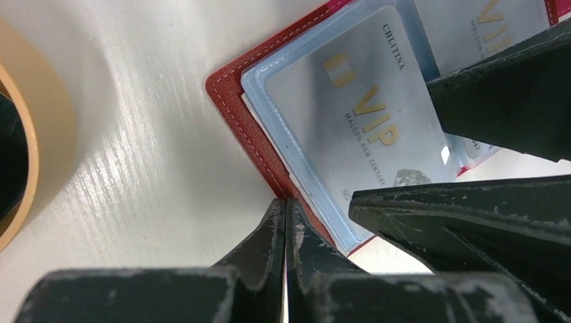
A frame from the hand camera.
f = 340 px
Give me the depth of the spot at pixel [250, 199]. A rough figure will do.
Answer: 15 centimetres
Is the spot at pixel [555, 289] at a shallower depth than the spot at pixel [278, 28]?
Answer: Yes
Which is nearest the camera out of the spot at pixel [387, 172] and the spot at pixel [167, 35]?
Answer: The spot at pixel [167, 35]
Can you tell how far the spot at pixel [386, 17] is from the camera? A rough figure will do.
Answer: 12 centimetres
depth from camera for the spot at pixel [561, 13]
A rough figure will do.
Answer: 15 centimetres
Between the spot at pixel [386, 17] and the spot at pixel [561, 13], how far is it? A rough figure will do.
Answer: 10 centimetres
